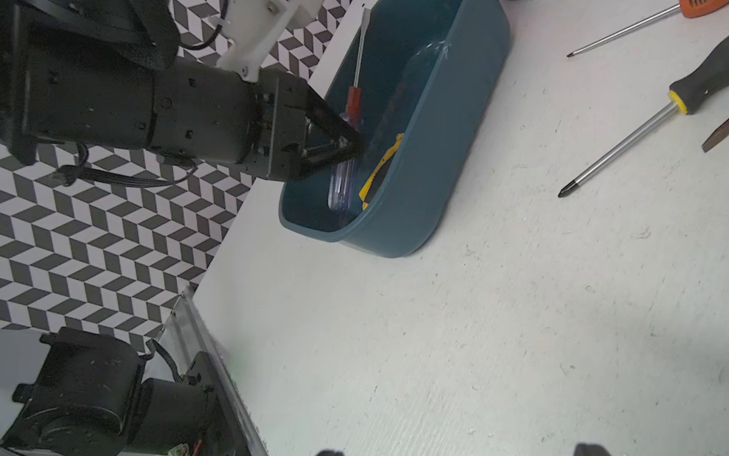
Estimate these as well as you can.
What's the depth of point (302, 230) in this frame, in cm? 29.9cm
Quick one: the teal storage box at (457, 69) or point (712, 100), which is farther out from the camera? the teal storage box at (457, 69)
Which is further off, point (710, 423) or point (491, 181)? point (491, 181)
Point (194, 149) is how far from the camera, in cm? 26.9cm
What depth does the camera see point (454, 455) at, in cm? 20.3cm
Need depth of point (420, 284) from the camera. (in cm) 27.2cm
